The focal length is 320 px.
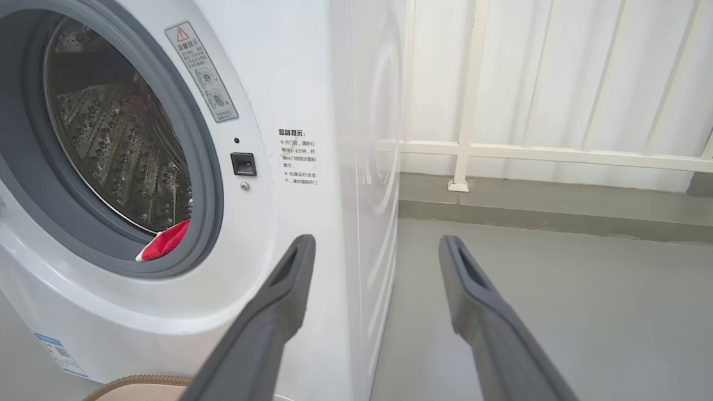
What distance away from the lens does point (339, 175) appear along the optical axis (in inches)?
9.74

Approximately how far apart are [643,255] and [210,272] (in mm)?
1034

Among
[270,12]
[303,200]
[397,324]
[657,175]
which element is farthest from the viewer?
[657,175]

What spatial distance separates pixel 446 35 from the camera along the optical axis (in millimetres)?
881

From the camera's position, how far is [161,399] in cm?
43.9

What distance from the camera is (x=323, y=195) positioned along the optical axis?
0.837ft

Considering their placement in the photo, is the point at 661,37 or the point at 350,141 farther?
the point at 661,37

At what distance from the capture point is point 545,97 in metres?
0.926

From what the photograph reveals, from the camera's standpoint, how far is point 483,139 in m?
1.016

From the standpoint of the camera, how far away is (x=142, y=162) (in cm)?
61.5

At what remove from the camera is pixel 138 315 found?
1.395 feet

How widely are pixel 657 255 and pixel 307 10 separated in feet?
3.501

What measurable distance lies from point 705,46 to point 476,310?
4.236 feet

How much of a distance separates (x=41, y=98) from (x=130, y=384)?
39.5cm

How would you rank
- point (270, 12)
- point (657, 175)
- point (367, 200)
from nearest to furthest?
1. point (270, 12)
2. point (367, 200)
3. point (657, 175)

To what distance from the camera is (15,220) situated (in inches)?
16.02

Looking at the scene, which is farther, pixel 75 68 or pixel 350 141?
pixel 75 68

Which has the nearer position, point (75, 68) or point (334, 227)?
point (334, 227)

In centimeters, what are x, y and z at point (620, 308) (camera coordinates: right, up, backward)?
(57.9, -23.7, -65.6)

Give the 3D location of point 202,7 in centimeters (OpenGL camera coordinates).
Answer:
(-10.5, 13.2, -20.9)

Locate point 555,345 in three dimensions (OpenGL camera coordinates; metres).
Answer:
(0.386, -0.282, -0.592)

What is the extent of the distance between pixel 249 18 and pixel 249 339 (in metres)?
0.211

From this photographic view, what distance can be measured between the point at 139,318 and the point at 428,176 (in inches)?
35.83
